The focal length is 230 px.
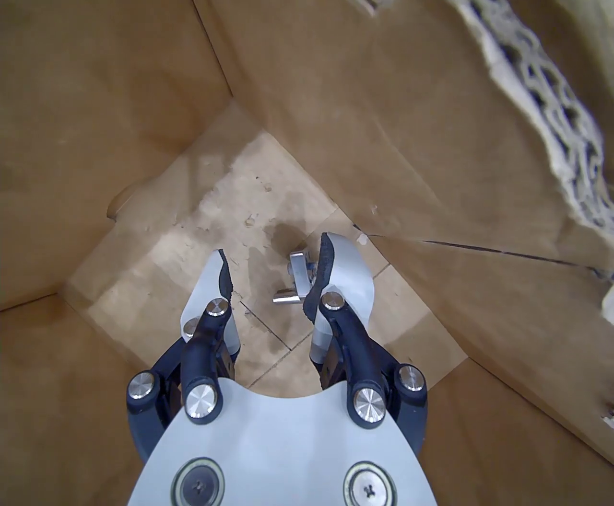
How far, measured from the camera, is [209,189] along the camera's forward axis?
182mm

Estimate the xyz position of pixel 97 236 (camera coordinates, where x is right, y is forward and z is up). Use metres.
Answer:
(-0.152, 0.173, 0.007)

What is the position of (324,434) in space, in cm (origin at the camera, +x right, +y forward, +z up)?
(0.7, 5.3, -4.5)

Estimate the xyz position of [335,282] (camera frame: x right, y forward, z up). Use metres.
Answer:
(0.015, 0.087, -0.014)

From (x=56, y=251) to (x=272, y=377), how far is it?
189mm

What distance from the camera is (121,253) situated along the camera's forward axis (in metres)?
0.184

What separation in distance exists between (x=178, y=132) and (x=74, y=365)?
18.8 centimetres

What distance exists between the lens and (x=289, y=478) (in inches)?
1.84

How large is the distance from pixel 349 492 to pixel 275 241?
0.515ft

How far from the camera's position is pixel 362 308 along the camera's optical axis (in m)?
0.085

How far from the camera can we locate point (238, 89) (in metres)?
0.152

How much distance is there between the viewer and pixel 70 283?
18.4 cm

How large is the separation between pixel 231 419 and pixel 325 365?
0.123 feet

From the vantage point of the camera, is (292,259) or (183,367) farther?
(292,259)

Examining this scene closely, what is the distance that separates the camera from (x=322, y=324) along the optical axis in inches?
3.17

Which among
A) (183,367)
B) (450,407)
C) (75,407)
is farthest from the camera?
(450,407)

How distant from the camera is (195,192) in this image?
182 millimetres

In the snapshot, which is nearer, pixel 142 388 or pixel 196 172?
pixel 142 388

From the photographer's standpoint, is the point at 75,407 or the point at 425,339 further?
the point at 425,339

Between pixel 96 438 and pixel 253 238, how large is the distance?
0.566ft

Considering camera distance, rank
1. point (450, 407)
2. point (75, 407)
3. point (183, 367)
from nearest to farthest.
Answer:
point (183, 367) → point (75, 407) → point (450, 407)

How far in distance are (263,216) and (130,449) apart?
19.2 centimetres

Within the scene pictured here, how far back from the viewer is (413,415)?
0.060m
